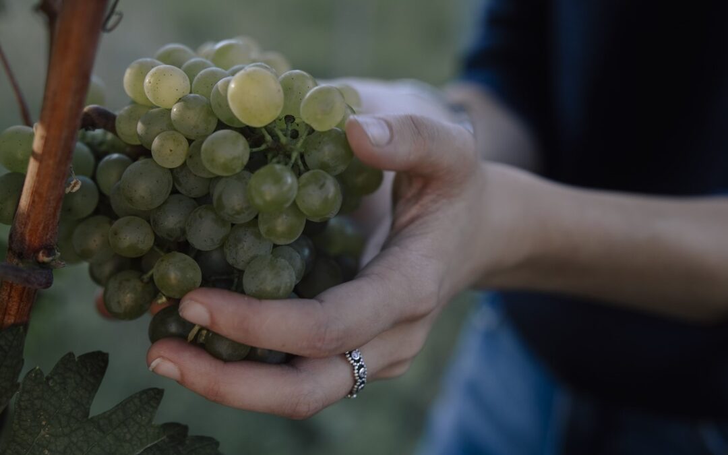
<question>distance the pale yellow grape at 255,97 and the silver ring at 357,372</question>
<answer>approx 10.5 cm</answer>
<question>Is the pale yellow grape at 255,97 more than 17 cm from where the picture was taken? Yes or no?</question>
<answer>Yes</answer>
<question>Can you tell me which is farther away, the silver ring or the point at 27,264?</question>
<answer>The silver ring lies farther out.</answer>
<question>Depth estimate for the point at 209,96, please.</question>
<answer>The point at 209,96 sits about 32.9 cm away.</answer>
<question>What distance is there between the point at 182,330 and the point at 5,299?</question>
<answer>The distance is about 5.7 cm.</answer>
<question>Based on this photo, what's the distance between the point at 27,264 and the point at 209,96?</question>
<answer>About 8.0 cm.</answer>
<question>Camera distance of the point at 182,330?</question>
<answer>It's roughly 33.3 cm from the lens.</answer>
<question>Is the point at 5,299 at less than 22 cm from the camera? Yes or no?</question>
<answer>No</answer>
